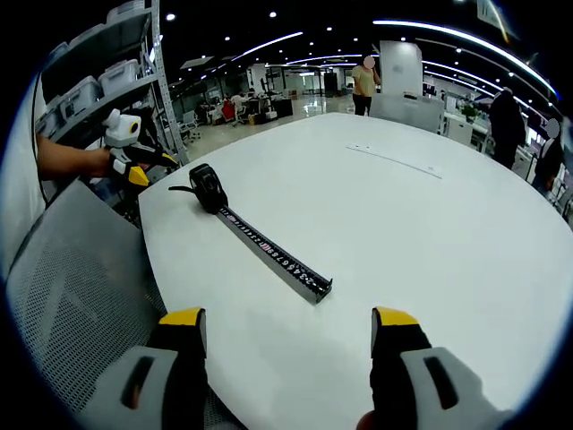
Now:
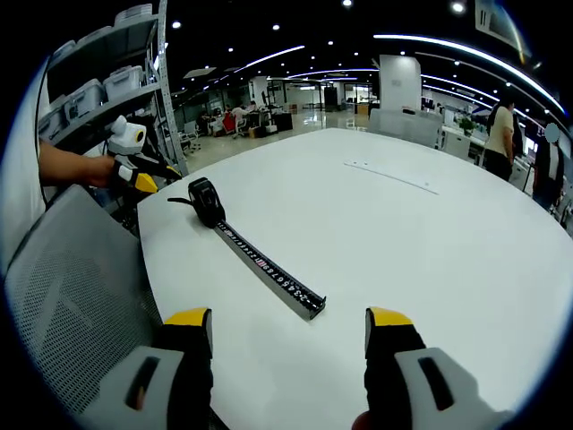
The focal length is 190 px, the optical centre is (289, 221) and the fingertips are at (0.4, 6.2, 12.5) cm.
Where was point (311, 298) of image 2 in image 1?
[317, 281]
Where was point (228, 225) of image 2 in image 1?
[231, 210]
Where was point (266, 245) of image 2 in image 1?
[268, 229]
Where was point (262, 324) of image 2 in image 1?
[267, 310]
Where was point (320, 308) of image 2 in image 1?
[326, 291]
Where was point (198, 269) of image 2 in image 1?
[201, 256]
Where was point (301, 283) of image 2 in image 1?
[306, 266]
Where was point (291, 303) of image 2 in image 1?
[297, 286]
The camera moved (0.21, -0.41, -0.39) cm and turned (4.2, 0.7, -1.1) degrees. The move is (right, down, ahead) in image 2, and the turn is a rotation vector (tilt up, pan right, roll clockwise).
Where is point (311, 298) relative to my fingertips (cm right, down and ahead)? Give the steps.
In image 1: (317, 281)
Lens distortion: small
Corrected for the turn = (317, 281) rotated by (-4.2, -0.7, 1.1) degrees = (314, 297)
Disparity in x = 314 − 311 = 3 px, too small to triangulate
Depth ≈ 19.6 cm
Right of the camera ≈ 2.3 cm
Down from the camera ≈ 8.5 cm
From the fingertips = (right, down, depth) − fingertips = (2.3, 8.5, 19.6) − (0.4, 6.2, 12.5) = (1.9, 2.3, 7.1) cm
Between the fingers? no
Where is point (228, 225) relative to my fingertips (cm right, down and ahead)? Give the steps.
In image 1: (231, 210)
Lens distortion: small
Corrected for the turn = (231, 210) rotated by (-4.2, -0.7, 1.1) degrees = (229, 223)
Disparity in y = 223 − 225 = -2 px, too small to triangulate
Depth ≈ 33.4 cm
Right of the camera ≈ -11.2 cm
Down from the camera ≈ 0.7 cm
From the fingertips = (right, down, depth) − fingertips = (-11.2, 0.7, 33.4) − (0.4, 6.2, 12.5) = (-11.6, -5.5, 20.9) cm
Between the fingers? no
